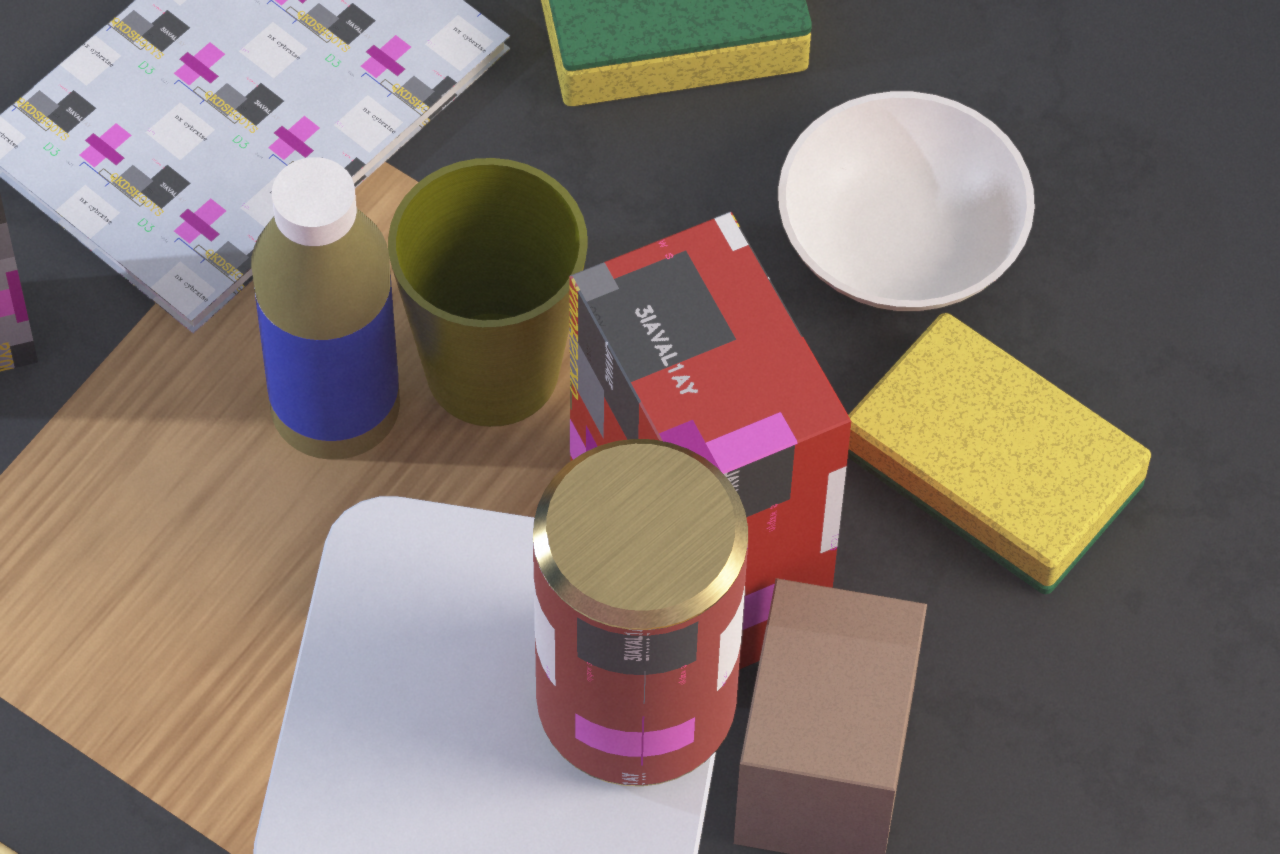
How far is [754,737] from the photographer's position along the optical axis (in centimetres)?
148.9

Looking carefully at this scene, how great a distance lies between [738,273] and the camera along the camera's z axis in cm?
147.6

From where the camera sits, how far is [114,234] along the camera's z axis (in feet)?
5.456

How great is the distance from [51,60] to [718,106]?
0.906 ft

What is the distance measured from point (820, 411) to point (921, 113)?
267 millimetres

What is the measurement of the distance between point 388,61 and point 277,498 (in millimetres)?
203

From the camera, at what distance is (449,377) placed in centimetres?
159.8

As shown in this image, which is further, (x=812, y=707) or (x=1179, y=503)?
(x=1179, y=503)

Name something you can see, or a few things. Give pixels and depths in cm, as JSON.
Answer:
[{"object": "can", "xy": [638, 610], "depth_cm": 125.6}, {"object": "sponge", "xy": [996, 453], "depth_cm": 160.1}]

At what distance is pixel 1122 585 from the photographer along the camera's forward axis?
1.602 meters

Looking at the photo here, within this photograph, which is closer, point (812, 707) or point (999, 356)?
point (812, 707)

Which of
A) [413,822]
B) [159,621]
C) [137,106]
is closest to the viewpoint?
[413,822]

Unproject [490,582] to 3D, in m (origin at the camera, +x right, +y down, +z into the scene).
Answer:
(-0.050, 0.052, 1.398)

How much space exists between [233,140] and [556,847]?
1.451 ft

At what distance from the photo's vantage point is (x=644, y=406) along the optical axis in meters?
1.448

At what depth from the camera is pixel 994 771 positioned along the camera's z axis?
156.2 cm

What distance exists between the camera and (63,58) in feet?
5.634

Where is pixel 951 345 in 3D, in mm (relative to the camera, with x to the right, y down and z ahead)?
(122, -32, 1625)
